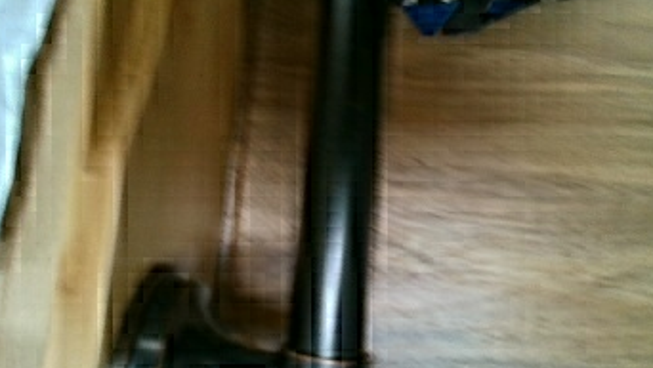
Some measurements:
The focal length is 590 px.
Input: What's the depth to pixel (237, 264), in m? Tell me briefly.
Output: Along the camera's viewing axis, pixel (237, 264) is 0.228 metres out.
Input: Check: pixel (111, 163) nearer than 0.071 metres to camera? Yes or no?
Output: no
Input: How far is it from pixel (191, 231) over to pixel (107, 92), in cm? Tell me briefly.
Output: The estimated distance from pixel (107, 92) to pixel (191, 231) is 6.1 centimetres.
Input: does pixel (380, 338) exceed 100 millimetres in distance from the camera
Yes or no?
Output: yes
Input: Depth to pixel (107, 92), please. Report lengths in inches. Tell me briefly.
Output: The distance between the lens and pixel (107, 92) is 5.4 inches.
